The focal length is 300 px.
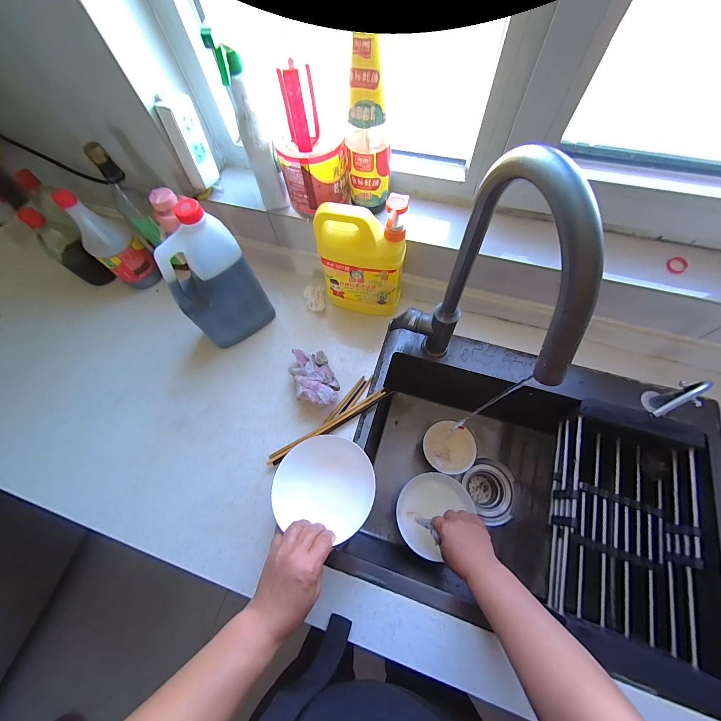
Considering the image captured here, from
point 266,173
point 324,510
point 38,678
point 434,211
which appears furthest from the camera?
point 38,678

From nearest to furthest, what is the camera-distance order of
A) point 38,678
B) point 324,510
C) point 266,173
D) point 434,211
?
1. point 324,510
2. point 266,173
3. point 434,211
4. point 38,678

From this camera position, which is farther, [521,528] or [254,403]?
[521,528]

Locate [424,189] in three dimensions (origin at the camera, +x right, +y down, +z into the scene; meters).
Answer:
(0.117, -0.313, 0.558)

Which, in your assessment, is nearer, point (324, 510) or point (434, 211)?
point (324, 510)

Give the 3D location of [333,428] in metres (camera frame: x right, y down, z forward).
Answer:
(-0.047, 0.120, 0.539)

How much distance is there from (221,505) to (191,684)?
24.1cm

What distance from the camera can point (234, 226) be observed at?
64.1 cm

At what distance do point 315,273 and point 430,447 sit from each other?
46.7cm

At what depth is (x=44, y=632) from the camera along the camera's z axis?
109.2cm

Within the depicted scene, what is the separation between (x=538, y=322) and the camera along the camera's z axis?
0.59 metres

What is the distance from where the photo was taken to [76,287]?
2.177 feet

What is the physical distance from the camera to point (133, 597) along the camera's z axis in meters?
1.25

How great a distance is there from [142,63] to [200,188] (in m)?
0.17

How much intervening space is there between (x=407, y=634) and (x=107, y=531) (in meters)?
0.49

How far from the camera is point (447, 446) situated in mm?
687

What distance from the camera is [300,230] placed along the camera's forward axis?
607 millimetres

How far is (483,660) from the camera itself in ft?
1.34

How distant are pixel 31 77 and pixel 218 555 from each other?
2.814ft

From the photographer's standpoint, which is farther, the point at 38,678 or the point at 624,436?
the point at 38,678

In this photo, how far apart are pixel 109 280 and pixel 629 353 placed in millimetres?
1097

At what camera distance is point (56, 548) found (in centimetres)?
108.7

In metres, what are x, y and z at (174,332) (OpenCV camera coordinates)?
(-0.385, -0.057, 0.630)
